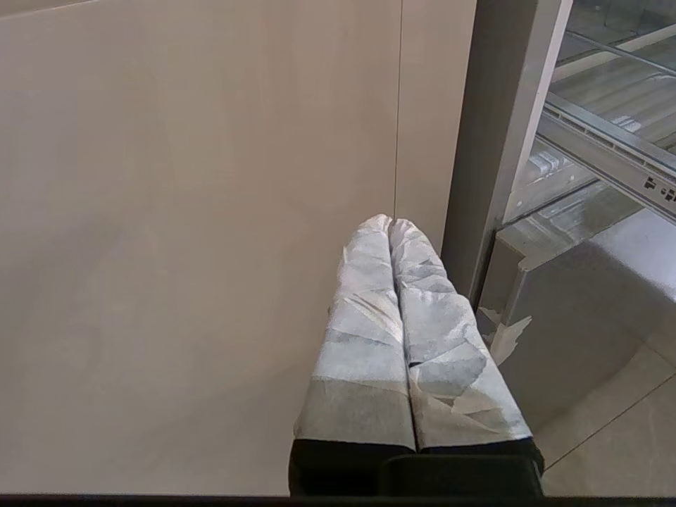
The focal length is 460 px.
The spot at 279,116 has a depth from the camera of 0.278 meters.
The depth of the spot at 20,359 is 0.267 meters.
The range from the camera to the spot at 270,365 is 0.422 meters.
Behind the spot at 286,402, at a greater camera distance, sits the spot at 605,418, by 0.529 meters.
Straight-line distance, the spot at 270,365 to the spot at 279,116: 0.238 meters.
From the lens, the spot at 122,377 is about 0.324 meters away.
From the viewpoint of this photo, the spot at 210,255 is 0.308 meters away.
